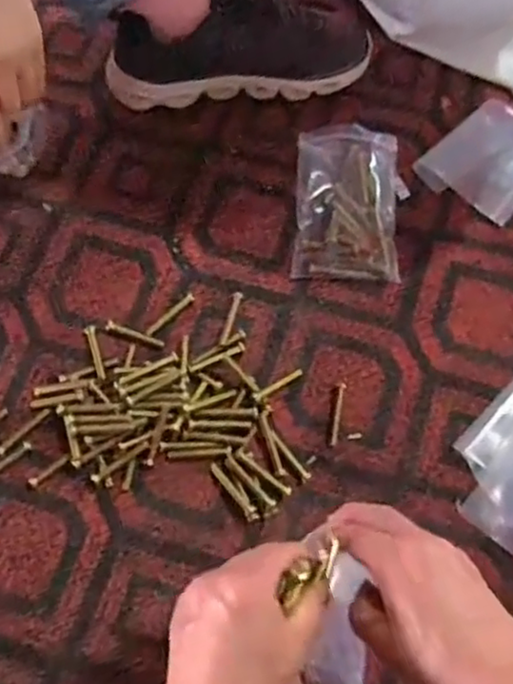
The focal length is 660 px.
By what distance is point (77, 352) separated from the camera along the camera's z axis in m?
0.58

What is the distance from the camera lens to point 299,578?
369 millimetres

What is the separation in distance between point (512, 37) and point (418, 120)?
0.389ft

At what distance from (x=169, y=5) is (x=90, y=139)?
0.482 feet

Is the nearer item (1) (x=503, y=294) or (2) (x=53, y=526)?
(2) (x=53, y=526)

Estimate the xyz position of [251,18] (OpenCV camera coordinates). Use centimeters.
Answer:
(-0.5, -33.3, 66.9)

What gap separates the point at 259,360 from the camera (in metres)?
0.58

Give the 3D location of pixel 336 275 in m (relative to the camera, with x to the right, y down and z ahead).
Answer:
(0.073, -0.061, 0.610)

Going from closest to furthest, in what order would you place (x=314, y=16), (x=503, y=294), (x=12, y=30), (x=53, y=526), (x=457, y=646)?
(x=457, y=646) < (x=12, y=30) < (x=53, y=526) < (x=503, y=294) < (x=314, y=16)

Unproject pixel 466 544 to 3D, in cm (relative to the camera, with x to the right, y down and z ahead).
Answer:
(16.8, 16.2, 54.4)

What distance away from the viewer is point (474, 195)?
0.64m

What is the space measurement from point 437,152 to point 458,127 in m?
0.04

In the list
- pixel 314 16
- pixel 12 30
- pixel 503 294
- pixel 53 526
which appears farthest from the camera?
pixel 314 16

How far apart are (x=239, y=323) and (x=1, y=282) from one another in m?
0.22

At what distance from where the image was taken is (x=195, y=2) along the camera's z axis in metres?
0.57

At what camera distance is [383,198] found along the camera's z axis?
617mm

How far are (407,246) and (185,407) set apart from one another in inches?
10.05

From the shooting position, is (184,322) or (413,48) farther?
(413,48)

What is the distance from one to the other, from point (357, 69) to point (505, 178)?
177mm

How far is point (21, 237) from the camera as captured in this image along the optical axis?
0.61 metres

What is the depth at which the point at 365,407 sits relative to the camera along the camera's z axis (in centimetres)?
57.6

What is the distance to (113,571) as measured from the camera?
0.53m

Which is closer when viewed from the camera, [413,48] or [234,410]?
[234,410]
